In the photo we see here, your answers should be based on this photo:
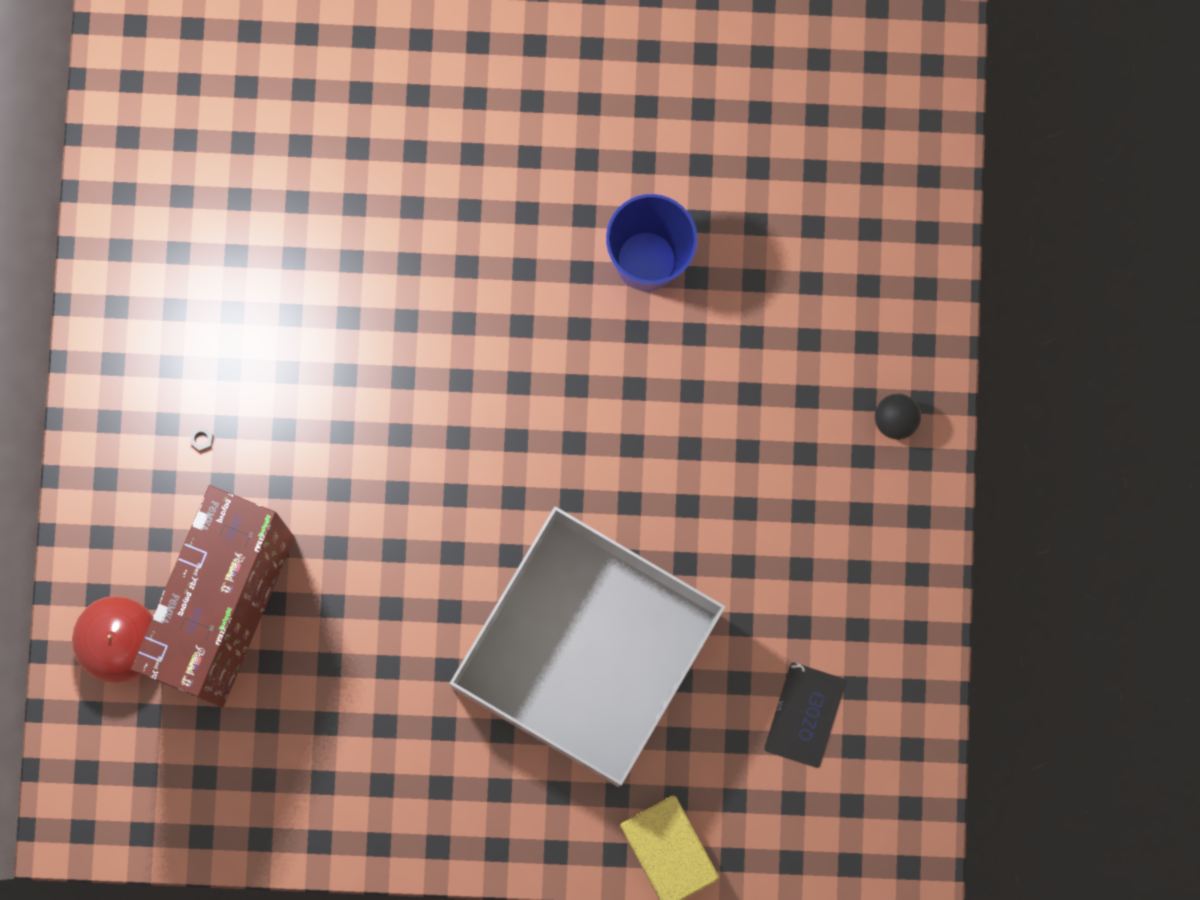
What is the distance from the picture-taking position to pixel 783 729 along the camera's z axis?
269.2cm

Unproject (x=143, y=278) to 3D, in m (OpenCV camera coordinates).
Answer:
(-0.424, -0.159, 2.729)

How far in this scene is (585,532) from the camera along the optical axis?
8.731ft

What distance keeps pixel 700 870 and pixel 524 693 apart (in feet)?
0.746

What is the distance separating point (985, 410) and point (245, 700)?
128.8cm

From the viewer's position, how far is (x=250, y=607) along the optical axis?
2.579 meters

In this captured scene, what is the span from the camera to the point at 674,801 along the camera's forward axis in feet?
8.687

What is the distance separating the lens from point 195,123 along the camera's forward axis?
9.020 feet

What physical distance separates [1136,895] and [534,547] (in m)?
1.266

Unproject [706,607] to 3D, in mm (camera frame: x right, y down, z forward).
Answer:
(97, 144, 2686)

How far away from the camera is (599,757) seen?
268.1cm

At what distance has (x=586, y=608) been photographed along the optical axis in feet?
8.854

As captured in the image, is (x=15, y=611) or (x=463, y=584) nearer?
(x=463, y=584)

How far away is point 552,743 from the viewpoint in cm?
259.6

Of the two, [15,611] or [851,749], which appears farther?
[15,611]

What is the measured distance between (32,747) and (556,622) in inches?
19.28
